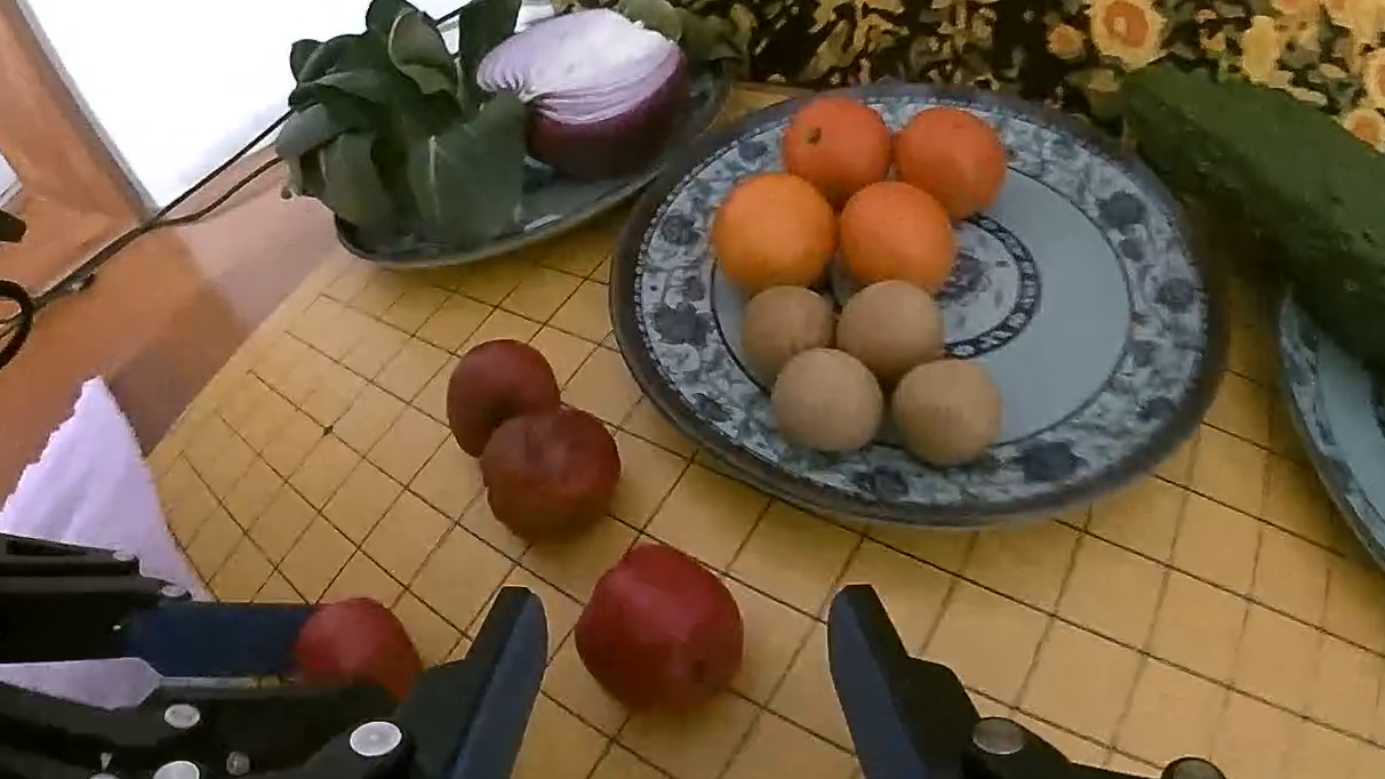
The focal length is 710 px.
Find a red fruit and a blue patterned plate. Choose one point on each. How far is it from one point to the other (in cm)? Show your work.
Red fruit: pixel (658, 632), depth ≈ 12.3 cm
Blue patterned plate: pixel (557, 203), depth ≈ 23.5 cm
Gap in the image plane ≈ 12.0 cm
Depth gap = 23.5 − 12.3 = 11.2 cm
Total distance = √(gap in the image plane² + depth gap²) = √(12.0² + 11.2²) = 16.4 cm
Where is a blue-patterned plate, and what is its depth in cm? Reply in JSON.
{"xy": [1077, 291], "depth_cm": 17.3}
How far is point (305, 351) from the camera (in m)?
0.244
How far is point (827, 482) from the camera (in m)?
0.147
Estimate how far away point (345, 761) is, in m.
0.067
